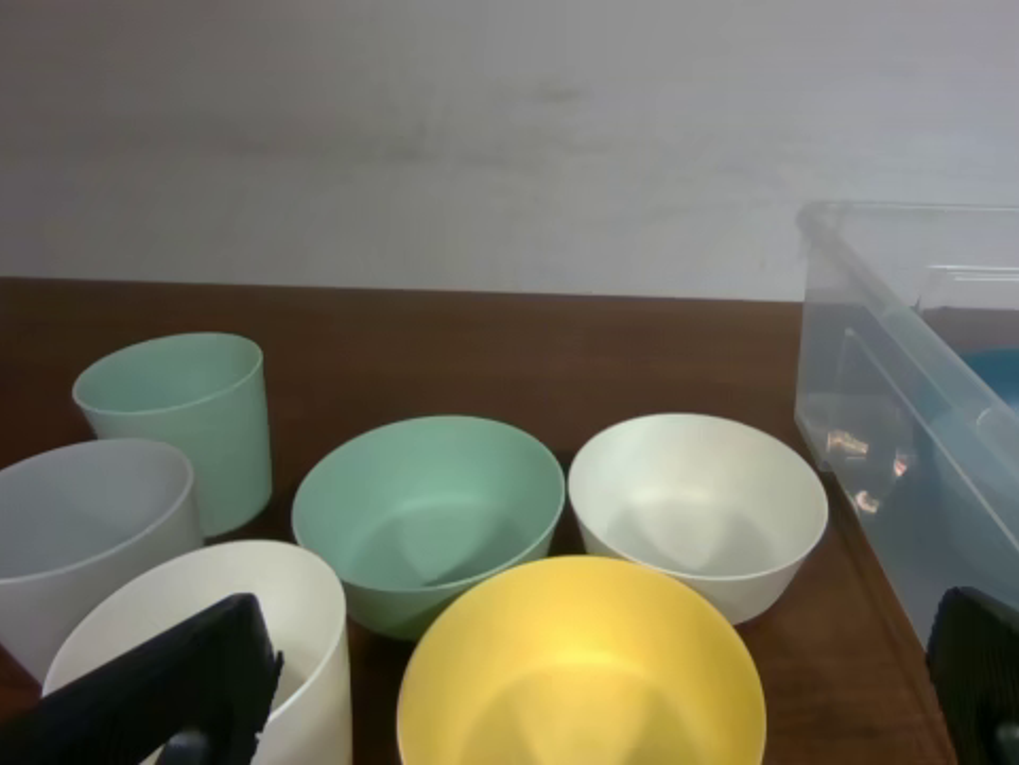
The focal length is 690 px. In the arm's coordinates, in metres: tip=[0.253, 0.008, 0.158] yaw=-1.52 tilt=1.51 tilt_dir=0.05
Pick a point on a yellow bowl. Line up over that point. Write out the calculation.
Yellow bowl: at (580, 668)
Where the gripper would land: below the image
Gap right in the image: about -0.004 m
Gap up in the image: about 0.122 m
Image right, in the arm's axes = (cos(yaw), sin(yaw)) = (cos(-1.52), sin(-1.52)) = (0.051, -0.999)
Image up, in the arm's axes = (-sin(yaw), cos(yaw)) = (0.999, 0.051)
Move = gap right * image right + gap up * image up = -0.004 * (0.051, -0.999) + 0.122 * (0.999, 0.051) = (0.122, 0.010) m
New position = tip + move = (0.253, 0.008) + (0.122, 0.010) = (0.375, 0.018) m
Length of the move = sqrt(0.122^2 + 0.010^2) = 0.122 m
Lined up before moving (within 0.02 m)? 0.122 >= 0.02, so no
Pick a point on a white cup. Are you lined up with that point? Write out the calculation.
White cup: at (77, 519)
Where the gripper would land: below the image
Gap right in the image: about -0.209 m
Gap up in the image: about 0.145 m
Image right, in the arm's axes = (cos(yaw), sin(yaw)) = (cos(-1.52), sin(-1.52)) = (0.051, -0.999)
Image up, in the arm's axes = (-sin(yaw), cos(yaw)) = (0.999, 0.051)
Move = gap right * image right + gap up * image up = -0.209 * (0.051, -0.999) + 0.145 * (0.999, 0.051) = (0.134, 0.216) m
New position = tip + move = (0.253, 0.008) + (0.134, 0.216) = (0.387, 0.224) m
Length of the move = sqrt(0.134^2 + 0.216^2) = 0.254 m
Lined up (within 0.02 m)? 0.254 >= 0.02, so no
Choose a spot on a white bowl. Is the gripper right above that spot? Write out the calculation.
White bowl: at (699, 500)
Where the gripper would land: below the image
Gap right in the image: about 0.057 m
Gap up in the image: about 0.231 m
Image right, in the arm's axes = (cos(yaw), sin(yaw)) = (cos(-1.52), sin(-1.52)) = (0.051, -0.999)
Image up, in the arm's axes = (-sin(yaw), cos(yaw)) = (0.999, 0.051)
Move = gap right * image right + gap up * image up = 0.057 * (0.051, -0.999) + 0.231 * (0.999, 0.051) = (0.234, -0.045) m
New position = tip + move = (0.253, 0.008) + (0.234, -0.045) = (0.487, -0.037) m
Length of the move = sqrt(0.234^2 + (-0.045)^2) = 0.238 m
Lined up (within 0.02 m)? 0.238 >= 0.02, so no
